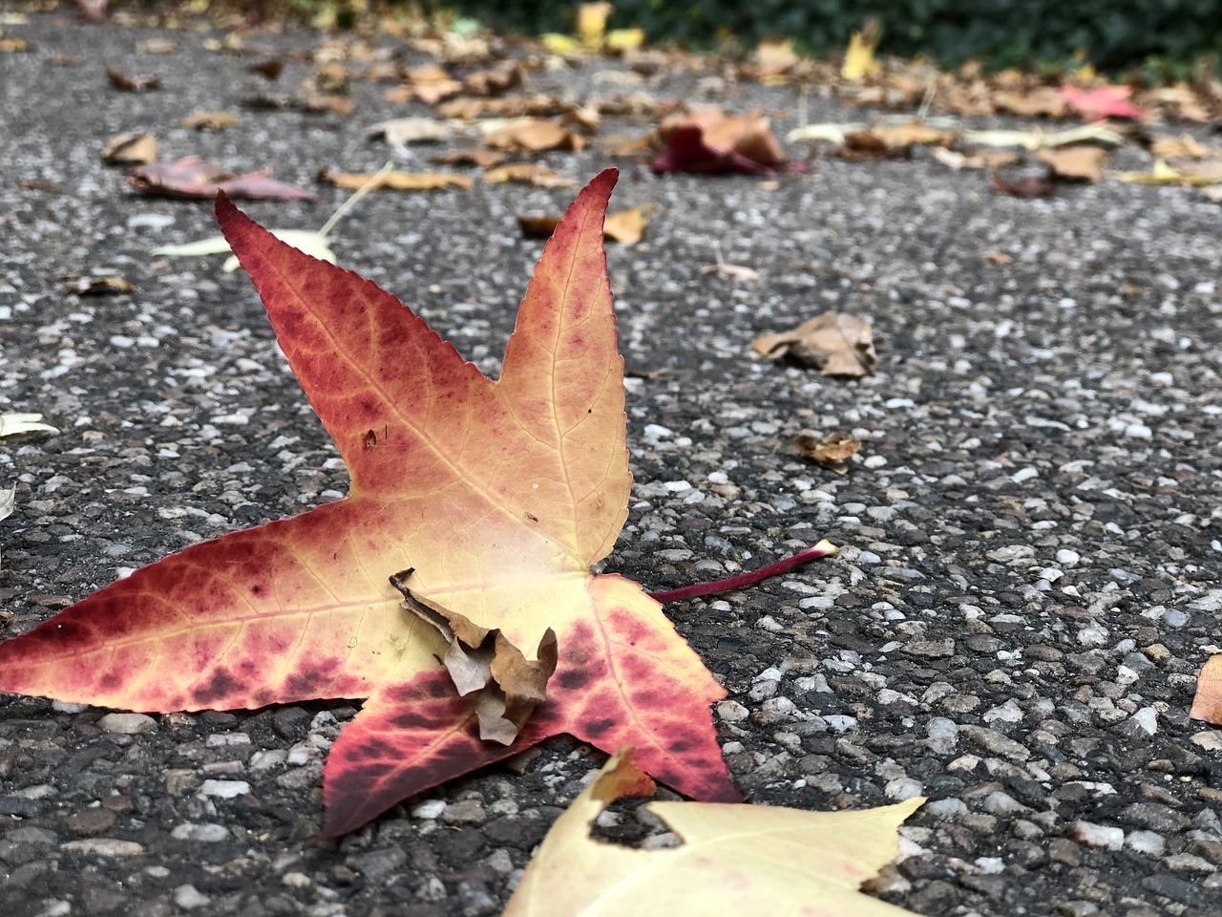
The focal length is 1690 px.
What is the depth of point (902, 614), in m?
0.333
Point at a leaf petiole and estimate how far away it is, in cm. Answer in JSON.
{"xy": [747, 576], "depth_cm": 33.1}
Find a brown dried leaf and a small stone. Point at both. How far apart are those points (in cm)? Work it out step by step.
Brown dried leaf: at (488, 667), depth ≈ 27.5 cm
Small stone: at (104, 847), depth ≈ 26.1 cm
Difference in the image plane ≈ 6.4 cm
Depth difference = 27.5 - 26.1 = 1.4 cm
Distance = √(difference in the image plane² + depth difference²) = √(6.4² + 1.4²) = 6.6 cm
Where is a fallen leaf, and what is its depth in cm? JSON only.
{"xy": [284, 236], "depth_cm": 51.0}
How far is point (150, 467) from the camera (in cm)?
37.5
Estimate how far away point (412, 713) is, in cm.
27.2
